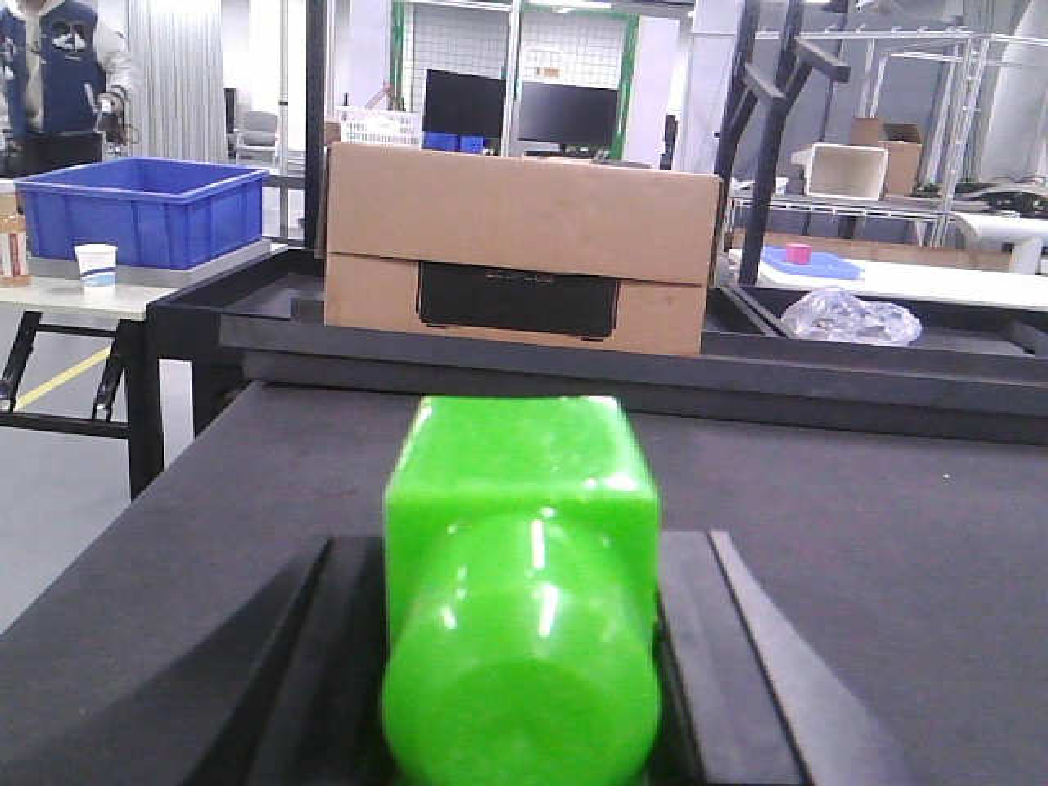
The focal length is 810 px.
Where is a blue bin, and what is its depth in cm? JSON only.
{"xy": [140, 212], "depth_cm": 142.5}
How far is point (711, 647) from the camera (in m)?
0.09
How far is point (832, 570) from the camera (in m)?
0.67
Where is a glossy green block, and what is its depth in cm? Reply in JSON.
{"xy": [521, 573], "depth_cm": 8.2}
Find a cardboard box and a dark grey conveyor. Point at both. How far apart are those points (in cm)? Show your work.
Cardboard box: at (521, 246), depth ≈ 93.7 cm
Dark grey conveyor: at (852, 524), depth ≈ 75.2 cm
Gap across the image ≈ 41.5 cm
Depth gap = 93.7 - 75.2 = 18.5 cm
Total distance = sqrt(gap across the image^2 + depth gap^2) = sqrt(41.5^2 + 18.5^2) = 45.4 cm
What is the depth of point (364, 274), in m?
0.95
